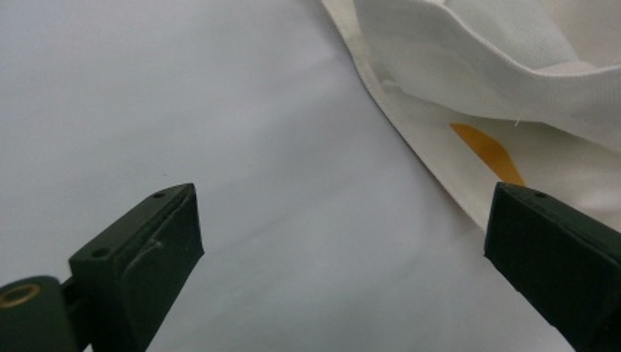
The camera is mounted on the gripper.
Input: Answer this for the image: point (37, 238) closer to the camera than point (525, 323)?
Output: yep
Input: Answer this for the image: point (90, 145) closer to the camera than point (387, 132)?
Output: yep
Input: What's the camera depth reading for point (38, 226)? Answer in centimeters. A rough figure will do. Number only.
Output: 13
